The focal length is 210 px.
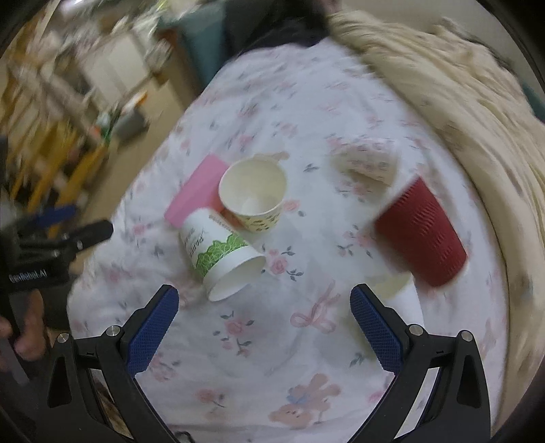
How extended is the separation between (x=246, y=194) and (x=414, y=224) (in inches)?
6.92

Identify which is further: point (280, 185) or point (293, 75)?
point (293, 75)

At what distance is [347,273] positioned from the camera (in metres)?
0.221

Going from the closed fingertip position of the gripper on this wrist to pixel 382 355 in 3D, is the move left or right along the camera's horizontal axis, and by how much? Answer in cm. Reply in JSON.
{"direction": "right", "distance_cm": 5.0}

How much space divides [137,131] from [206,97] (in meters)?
1.230

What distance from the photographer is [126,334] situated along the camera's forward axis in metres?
0.064

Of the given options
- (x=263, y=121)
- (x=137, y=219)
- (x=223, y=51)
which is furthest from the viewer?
(x=223, y=51)

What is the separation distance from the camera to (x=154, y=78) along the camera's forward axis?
2.390ft

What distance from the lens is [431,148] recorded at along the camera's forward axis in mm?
264

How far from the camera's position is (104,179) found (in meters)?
1.114

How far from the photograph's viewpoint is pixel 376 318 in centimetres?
7.8

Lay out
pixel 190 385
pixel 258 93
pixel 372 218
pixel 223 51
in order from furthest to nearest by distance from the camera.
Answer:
1. pixel 223 51
2. pixel 258 93
3. pixel 372 218
4. pixel 190 385

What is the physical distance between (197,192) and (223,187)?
41mm

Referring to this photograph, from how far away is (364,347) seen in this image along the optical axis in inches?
7.24

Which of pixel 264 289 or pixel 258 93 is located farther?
pixel 258 93

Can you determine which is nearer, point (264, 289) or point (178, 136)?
point (264, 289)

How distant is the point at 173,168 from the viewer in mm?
307

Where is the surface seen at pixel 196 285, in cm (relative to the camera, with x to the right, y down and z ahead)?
(-8.2, 7.2, 23.8)

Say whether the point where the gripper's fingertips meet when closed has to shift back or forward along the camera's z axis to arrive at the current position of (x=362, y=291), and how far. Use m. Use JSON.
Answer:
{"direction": "back", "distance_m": 0.031}

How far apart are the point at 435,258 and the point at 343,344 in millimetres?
136

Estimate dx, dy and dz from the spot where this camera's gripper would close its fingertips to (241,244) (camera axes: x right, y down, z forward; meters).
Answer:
(-0.022, -0.020, 0.068)

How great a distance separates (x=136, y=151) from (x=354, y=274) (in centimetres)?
144.5

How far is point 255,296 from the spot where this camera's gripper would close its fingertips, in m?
0.108

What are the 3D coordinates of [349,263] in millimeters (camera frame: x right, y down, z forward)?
(98, 43, 225)

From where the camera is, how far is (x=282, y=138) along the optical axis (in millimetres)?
316

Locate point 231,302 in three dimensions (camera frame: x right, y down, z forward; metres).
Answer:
(-0.038, 0.087, 0.228)

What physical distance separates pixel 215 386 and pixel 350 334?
6.43 inches
